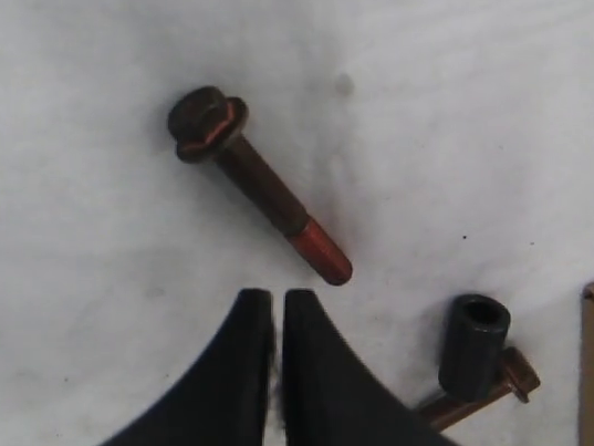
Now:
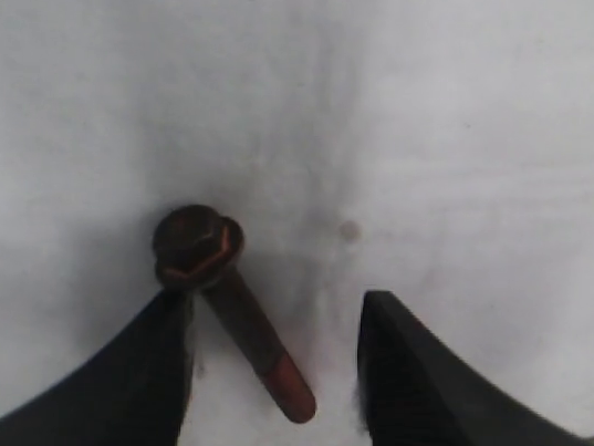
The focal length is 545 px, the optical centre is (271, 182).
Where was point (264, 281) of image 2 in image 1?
[279, 154]
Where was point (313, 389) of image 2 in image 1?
[345, 251]
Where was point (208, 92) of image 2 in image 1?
out of view
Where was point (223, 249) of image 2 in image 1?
[230, 118]
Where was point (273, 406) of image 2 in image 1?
[314, 277]
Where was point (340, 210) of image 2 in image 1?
[333, 72]
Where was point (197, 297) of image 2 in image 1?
[221, 179]
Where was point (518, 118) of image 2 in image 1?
out of view
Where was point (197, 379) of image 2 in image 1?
[239, 258]
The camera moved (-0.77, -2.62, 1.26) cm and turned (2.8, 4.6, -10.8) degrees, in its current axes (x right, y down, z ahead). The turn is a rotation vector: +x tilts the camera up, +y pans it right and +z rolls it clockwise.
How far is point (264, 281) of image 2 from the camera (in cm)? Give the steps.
Match in image 1: (279, 154)
Lens distortion: small
Corrected for the turn = (279, 154) rotated by (-2.8, -4.6, 10.8) degrees = (238, 178)
Shift in y = 178 − 281 = -103 px
Pixels from centre = 178 − 182 = -4 px
Depth = (focal length × move down − pixels from centre × move ahead) ÷ shift = (545 × (-2.62) − (-4) × 1.26) ÷ (-103) = (-1427.9 − (-5.04)) ÷ (-103) = -1422.86 ÷ (-103) = 13.8 cm
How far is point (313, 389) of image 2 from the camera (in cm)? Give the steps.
Match in image 1: (345, 251)
Lens distortion: small
Corrected for the turn = (345, 251) rotated by (-2.8, -4.6, 10.8) degrees = (285, 286)
Shift in y = 286 − 389 = -103 px
Pixels from centre = 286 − 182 = 104 px
Depth = (focal length × move down − pixels from centre × move ahead) ÷ shift = (545 × (-2.62) − 104 × 1.26) ÷ (-103) = (-1427.9 − 131.04) ÷ (-103) = -1558.94 ÷ (-103) = 15.1 cm
